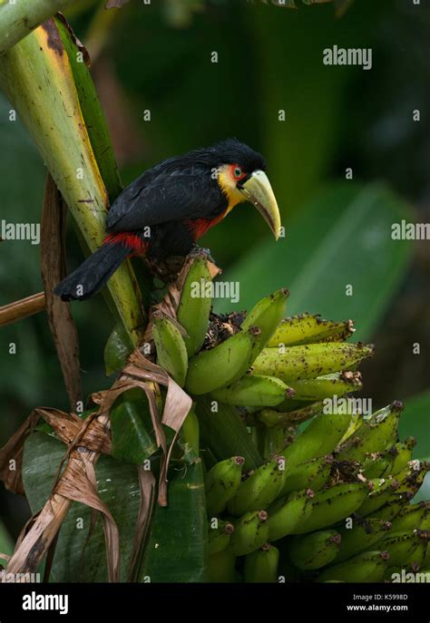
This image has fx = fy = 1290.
Q: teleop here, will the green banana at column 309, row 360 fit between the pads at 0.08 m open? Yes or no?
A: yes
Q: Can you estimate how long the green banana at column 309, row 360 is? Report lengths in meters.
A: 0.16 m
